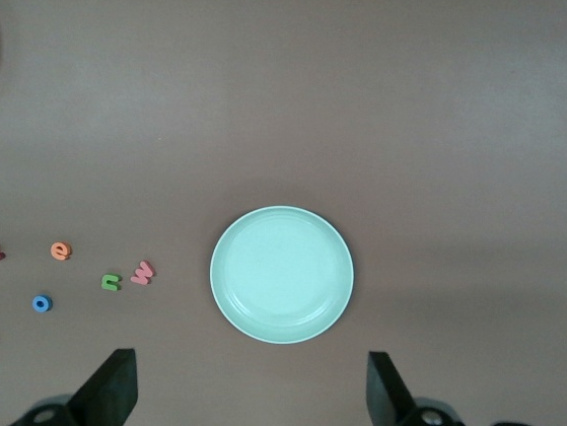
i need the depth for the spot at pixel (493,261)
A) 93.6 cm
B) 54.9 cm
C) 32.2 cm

B) 54.9 cm

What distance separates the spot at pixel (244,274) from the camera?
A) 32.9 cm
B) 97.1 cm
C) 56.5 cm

C) 56.5 cm

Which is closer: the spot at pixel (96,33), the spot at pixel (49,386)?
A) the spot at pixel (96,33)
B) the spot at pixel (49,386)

A) the spot at pixel (96,33)

